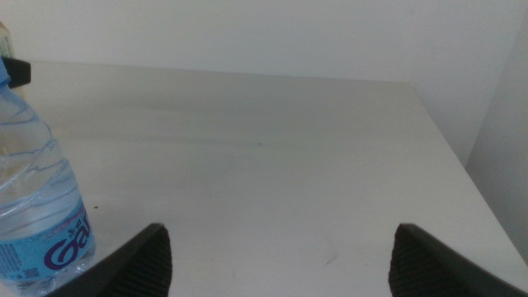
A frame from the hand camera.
How much lateral travel brings the tool tip in line with the bottle near (46,233) in mm?
=> left by 139 mm
In gripper-forward terms, how far away is the bottle near (46,233) from the tips in mm?
=> 94 mm
